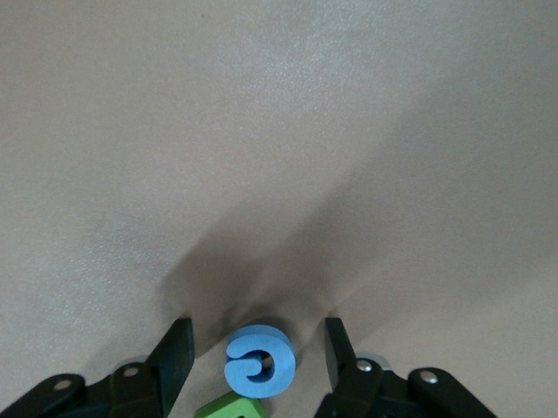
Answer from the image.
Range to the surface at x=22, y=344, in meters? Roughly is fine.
0.15 meters
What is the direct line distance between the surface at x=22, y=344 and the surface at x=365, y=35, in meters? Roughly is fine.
0.20 meters
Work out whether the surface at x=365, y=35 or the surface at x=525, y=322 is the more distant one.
the surface at x=525, y=322
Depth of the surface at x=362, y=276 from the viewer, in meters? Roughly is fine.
0.15 meters
